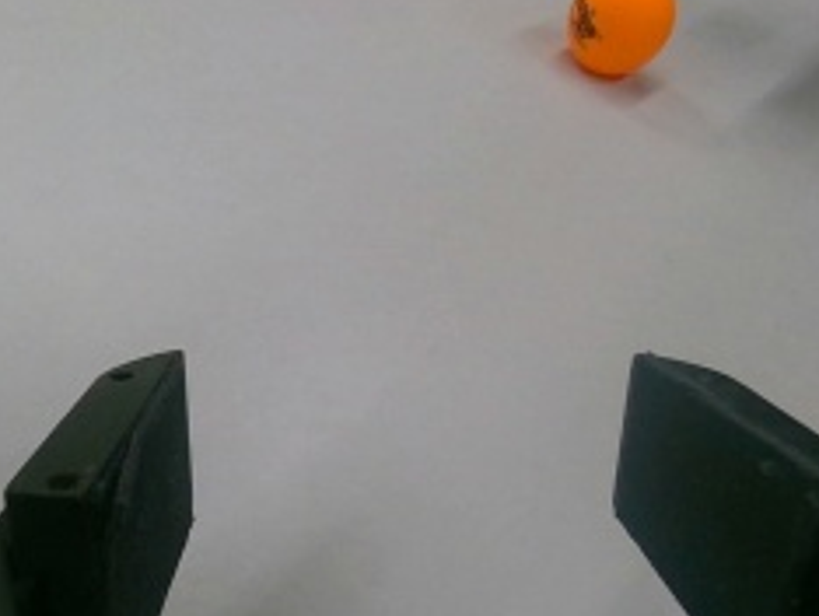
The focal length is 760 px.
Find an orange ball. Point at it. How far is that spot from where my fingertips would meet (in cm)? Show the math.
Where the fingertips would meet: at (396, 412), depth ≈ 11.2 cm
Orange ball: at (621, 22), depth ≈ 28.3 cm
Ahead = object depth − fingertip depth = 28.3 − 11.2 = 17.1 cm
Right of the fingertips ≈ 10.0 cm
Down from the fingertips ≈ -14.3 cm
Total distance = √(ahead² + right² + down²) = √(17.1² + 10.0² + (-14.3)²) = 24.4 cm
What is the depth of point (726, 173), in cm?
28.0
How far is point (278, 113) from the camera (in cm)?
24.9
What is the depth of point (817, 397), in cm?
21.2
